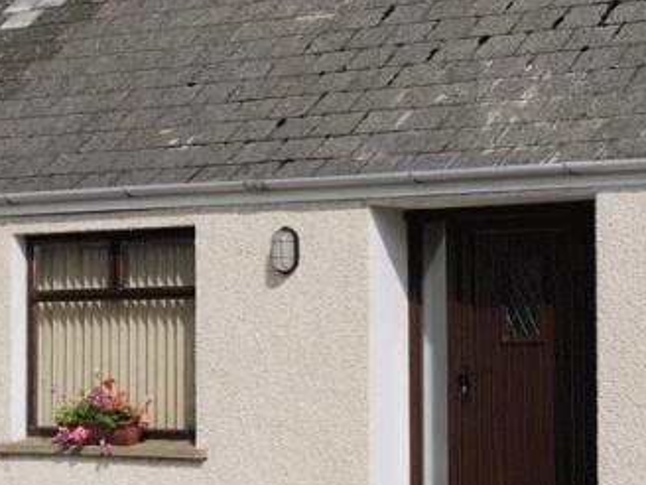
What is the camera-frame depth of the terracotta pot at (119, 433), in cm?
1535.9
